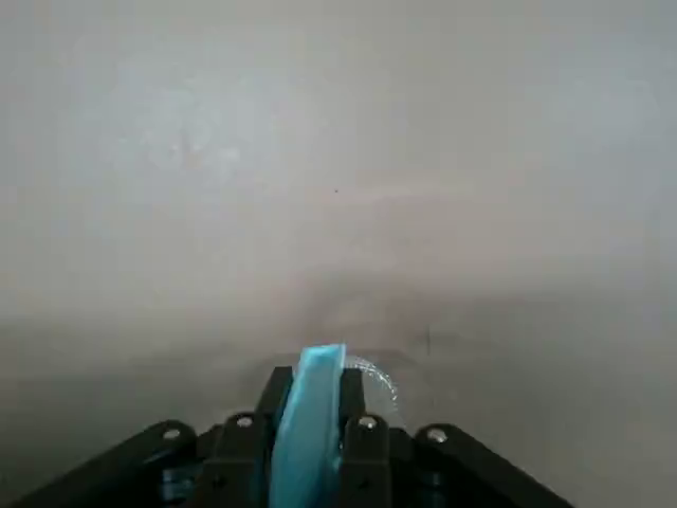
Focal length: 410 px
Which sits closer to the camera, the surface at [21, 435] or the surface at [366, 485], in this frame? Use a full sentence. The nearer to the camera, of the surface at [21, 435] and the surface at [366, 485], is the surface at [366, 485].
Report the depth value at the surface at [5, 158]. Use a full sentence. From where the picture was taken, the surface at [5, 158] is about 27.8 cm away.
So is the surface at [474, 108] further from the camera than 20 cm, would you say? Yes.
